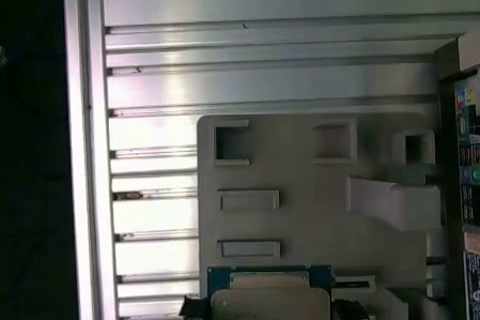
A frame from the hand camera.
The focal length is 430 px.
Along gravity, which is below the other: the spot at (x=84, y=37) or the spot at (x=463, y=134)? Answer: The spot at (x=84, y=37) is lower.
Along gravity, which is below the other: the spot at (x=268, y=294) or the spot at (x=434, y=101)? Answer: The spot at (x=434, y=101) is lower.
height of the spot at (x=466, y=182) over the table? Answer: It's 24mm up.
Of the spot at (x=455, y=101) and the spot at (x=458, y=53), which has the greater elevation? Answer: It's the spot at (x=458, y=53).
